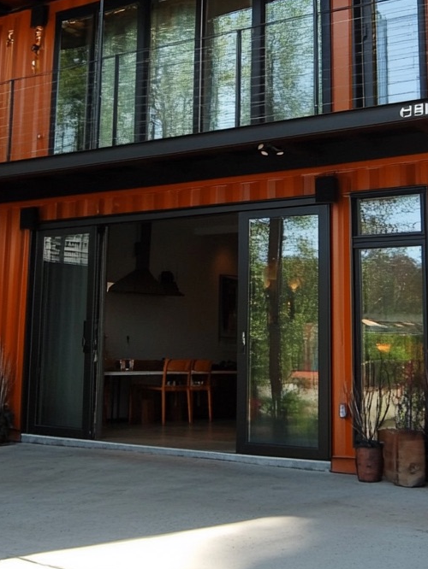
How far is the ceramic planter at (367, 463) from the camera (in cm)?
741.4
